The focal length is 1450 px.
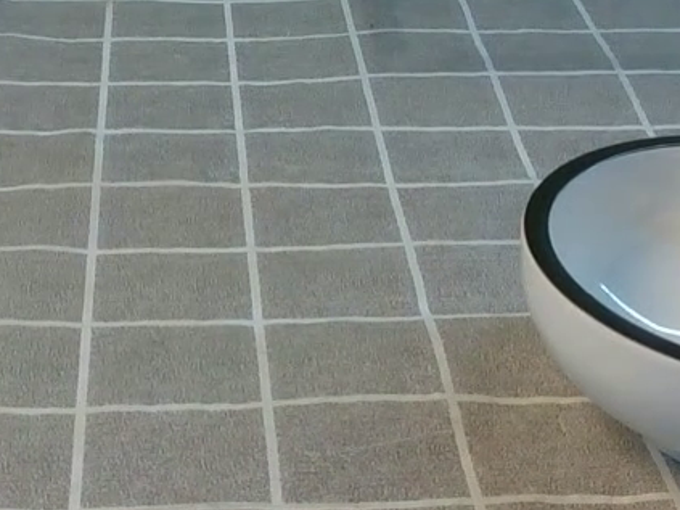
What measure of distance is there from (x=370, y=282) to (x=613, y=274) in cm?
7.8

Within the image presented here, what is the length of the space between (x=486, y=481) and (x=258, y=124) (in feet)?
0.64

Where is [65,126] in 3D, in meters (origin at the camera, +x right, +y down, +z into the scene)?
(-0.094, -0.044, 0.497)

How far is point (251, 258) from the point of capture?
0.43 m

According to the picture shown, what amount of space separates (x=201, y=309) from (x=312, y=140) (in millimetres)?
109

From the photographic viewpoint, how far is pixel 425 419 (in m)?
0.37

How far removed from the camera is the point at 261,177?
1.551ft

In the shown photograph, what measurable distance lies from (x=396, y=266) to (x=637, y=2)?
0.23 meters

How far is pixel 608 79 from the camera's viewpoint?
1.801ft

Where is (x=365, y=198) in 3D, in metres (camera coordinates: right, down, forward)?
(0.008, -0.018, 0.466)

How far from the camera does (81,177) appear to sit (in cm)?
46.7

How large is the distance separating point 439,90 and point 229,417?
20.7cm

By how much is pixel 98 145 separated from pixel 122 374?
0.13 metres

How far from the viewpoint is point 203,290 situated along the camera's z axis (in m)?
0.42

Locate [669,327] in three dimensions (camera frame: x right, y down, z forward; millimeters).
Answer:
(83, 18, 371)

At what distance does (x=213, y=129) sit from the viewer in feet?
1.64

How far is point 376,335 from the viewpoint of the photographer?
400mm

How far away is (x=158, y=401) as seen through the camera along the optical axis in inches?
14.54
